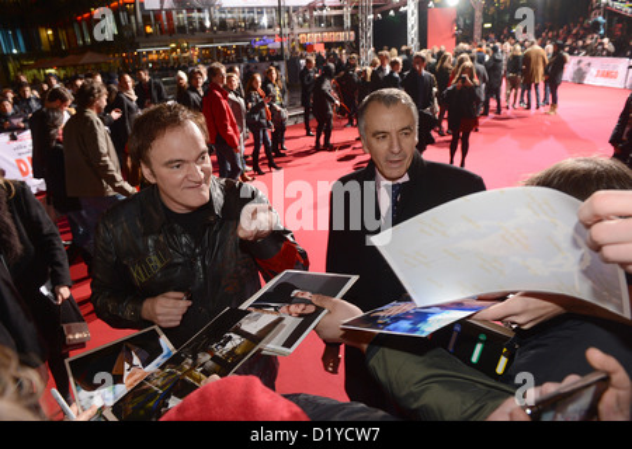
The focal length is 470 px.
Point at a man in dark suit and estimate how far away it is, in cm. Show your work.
Pixel: (375, 215)
Endpoints: (350, 397), (403, 91)
Size in pixels = sqrt((403 - 350)**2 + (397 - 91)**2) = 311 px
True size ~ 118.0 cm
Depth = focal length * true size / size in pixels = 470 * 118.0 / 311 = 178.3 cm
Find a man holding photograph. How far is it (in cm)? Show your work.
Pixel: (184, 239)
Endpoints: (170, 104), (246, 371)
Size in pixels = sqrt((246 - 170)**2 + (371 - 104)**2) = 278 px
True size ~ 90.2 cm
Depth = focal length * true size / size in pixels = 470 * 90.2 / 278 = 152.5 cm
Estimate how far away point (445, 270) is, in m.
0.92
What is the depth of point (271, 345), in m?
1.13
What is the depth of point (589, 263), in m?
0.86
